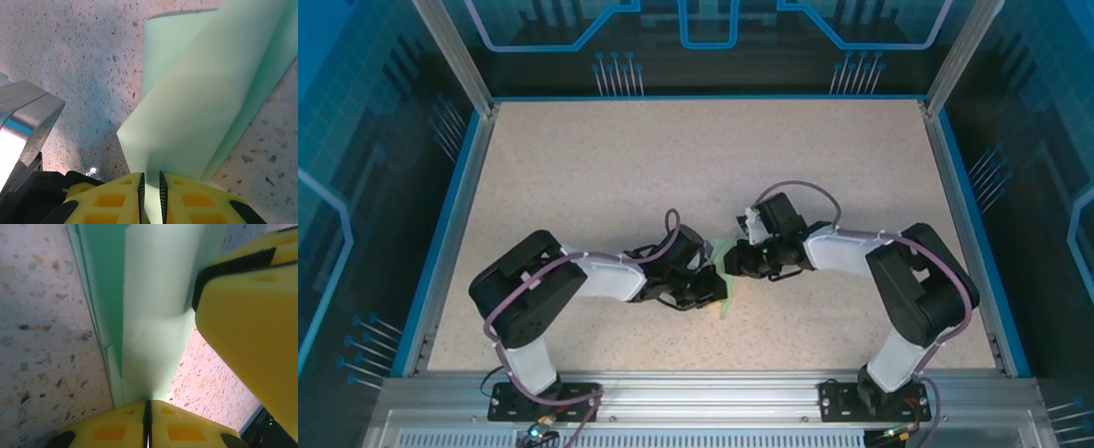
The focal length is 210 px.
Q1. How far into the scene is the point at (153, 277), counting from the camera (cm)? No need to be exact. Leave out the unit.
A1. 6

Q2. The paper seen at (150, 303) and the point at (119, 348): distance (cm)? No need to be exact. Leave out the unit.
A2. 2

Q3. Which has the larger depth value, the point at (217, 381) or the paper seen at (150, 303)?
A3. point at (217, 381)

Q4. Of the point at (256, 427) and the point at (119, 348), which has the smaller depth?
A4. point at (119, 348)

Q5. Estimate how far from the lens the point at (170, 362) is. Give it in cm. No need to be exact. Leave out the unit.
A5. 9

Q6. Distance between the point at (256, 427) and the point at (170, 362) please
Give it in cm. No need to be exact. Leave out the unit.
A6. 30

Q7. I'd like the distance from the camera to the point at (216, 336). Give it in cm. No need to be exact. Leave out the unit.
A7. 6

